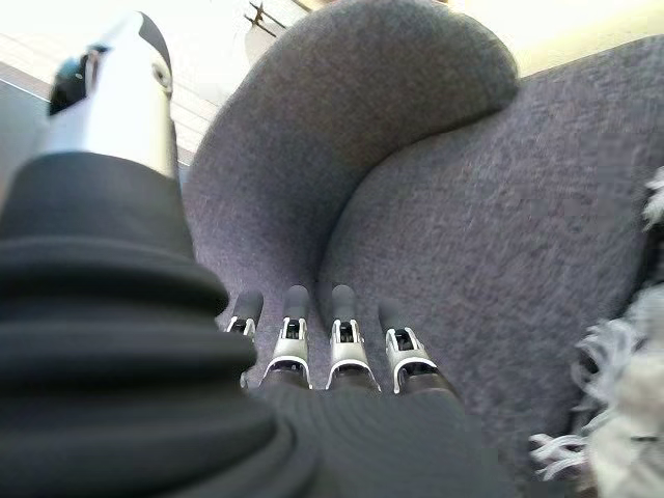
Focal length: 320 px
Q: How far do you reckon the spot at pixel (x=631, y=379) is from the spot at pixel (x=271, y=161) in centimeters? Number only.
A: 71.1
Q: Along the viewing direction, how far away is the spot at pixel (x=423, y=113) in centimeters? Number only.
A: 62.5
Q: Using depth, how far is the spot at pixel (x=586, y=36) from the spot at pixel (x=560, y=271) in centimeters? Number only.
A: 97.9
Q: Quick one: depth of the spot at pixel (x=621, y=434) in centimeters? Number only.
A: 27.7
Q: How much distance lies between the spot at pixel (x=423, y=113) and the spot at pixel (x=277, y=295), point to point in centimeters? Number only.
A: 46.6
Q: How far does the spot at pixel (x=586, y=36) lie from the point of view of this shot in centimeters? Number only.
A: 93.7
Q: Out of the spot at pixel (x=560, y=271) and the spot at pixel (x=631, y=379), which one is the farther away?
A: spot at pixel (x=560, y=271)
